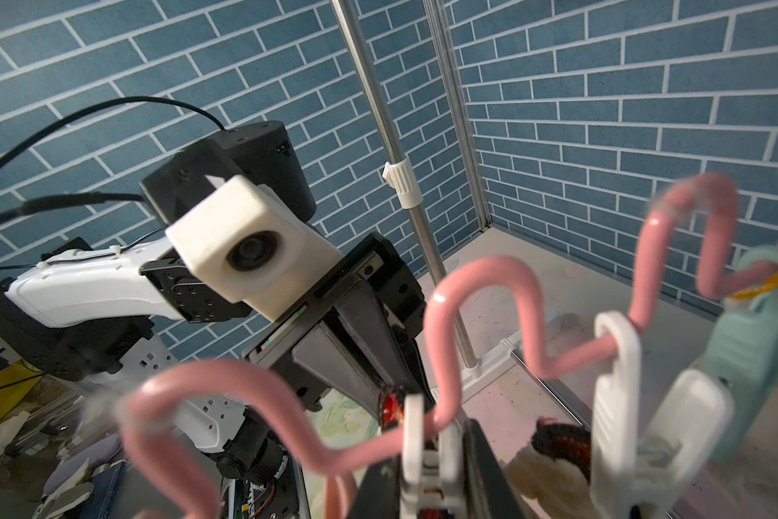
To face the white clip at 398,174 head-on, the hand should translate 1.3 inches left and 0.7 inches up.
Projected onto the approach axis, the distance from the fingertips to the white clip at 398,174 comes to 11.3 inches.
